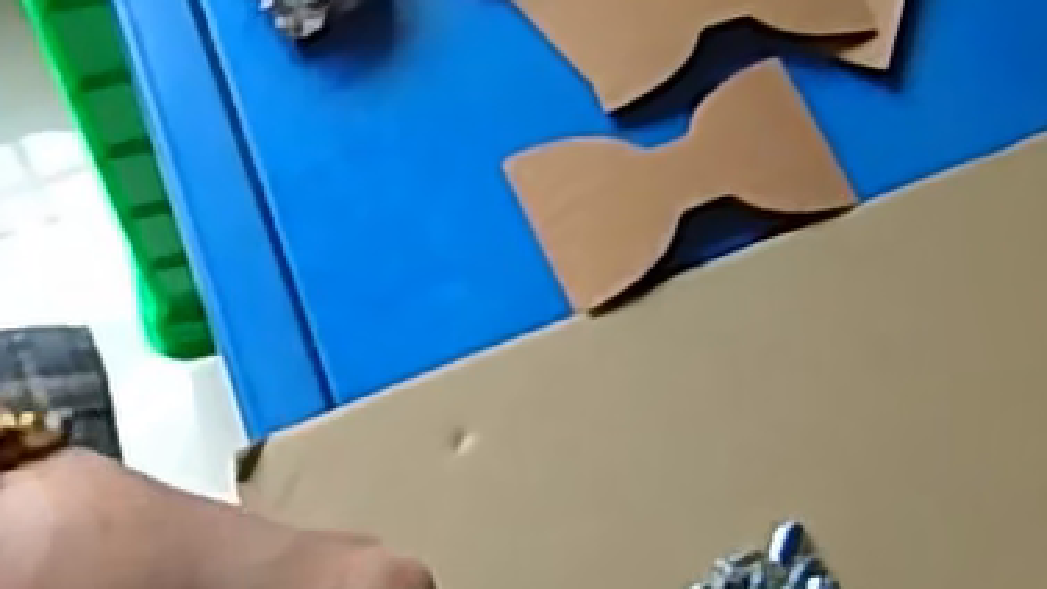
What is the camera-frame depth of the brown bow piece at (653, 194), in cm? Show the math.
Edge pixels: (536, 242), (818, 128)
Physical size across the line of sight ≈ 8.0 cm
Size in pixels = √((818 - 536)² + (242 - 128)²) = 304 px
Focal length ≈ 1660 px
Depth = focal length · physical size / size in pixels = 1660 · 8.0 / 304 = 43.7 cm
